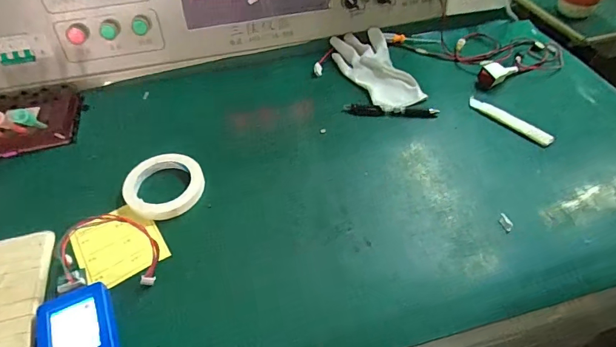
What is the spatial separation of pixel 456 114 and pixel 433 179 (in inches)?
5.66

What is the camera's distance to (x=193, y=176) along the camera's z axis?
1.852 feet

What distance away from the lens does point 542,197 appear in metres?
0.542

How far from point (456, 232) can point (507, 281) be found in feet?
0.261

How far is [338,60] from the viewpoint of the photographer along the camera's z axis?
741mm

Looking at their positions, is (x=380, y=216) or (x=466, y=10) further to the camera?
(x=466, y=10)

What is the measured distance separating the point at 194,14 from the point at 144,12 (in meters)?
0.080

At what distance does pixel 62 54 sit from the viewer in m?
0.680

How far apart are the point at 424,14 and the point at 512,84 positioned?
209 millimetres

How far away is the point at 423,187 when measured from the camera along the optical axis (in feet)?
1.830

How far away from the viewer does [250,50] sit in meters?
0.761

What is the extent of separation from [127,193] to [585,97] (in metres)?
0.739

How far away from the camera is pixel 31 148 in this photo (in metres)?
0.617

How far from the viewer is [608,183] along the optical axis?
0.547 metres

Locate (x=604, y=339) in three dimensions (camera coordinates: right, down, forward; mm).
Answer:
(540, 303, 743)

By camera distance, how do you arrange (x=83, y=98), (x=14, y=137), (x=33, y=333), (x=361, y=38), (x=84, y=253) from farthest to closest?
(x=361, y=38) > (x=83, y=98) > (x=14, y=137) > (x=84, y=253) > (x=33, y=333)

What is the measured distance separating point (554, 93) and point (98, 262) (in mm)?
749

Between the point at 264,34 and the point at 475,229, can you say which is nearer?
the point at 475,229

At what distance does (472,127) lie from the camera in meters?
0.631

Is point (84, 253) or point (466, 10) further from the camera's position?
point (466, 10)

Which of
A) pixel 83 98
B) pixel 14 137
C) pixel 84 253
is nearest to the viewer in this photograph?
pixel 84 253

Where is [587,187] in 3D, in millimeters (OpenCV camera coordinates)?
(376, 18, 548)

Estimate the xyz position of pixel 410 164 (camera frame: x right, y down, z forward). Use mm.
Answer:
(147, -13, 585)
